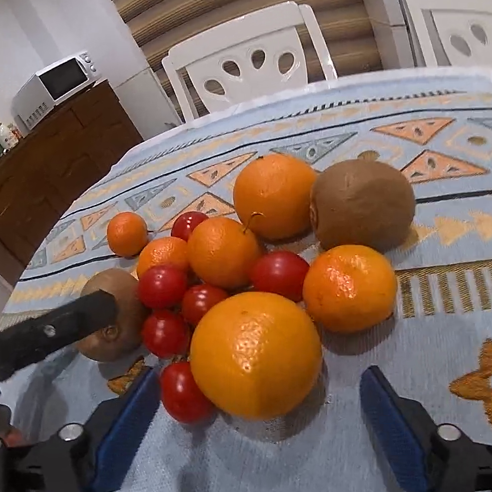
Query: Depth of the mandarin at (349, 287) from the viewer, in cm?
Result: 12.8 centimetres
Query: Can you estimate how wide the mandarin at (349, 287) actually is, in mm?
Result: 43 millimetres
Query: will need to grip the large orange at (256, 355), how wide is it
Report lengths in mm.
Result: 55 millimetres
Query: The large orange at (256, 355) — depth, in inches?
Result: 4.3 inches
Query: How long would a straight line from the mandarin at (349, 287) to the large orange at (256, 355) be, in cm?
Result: 4.9 centimetres
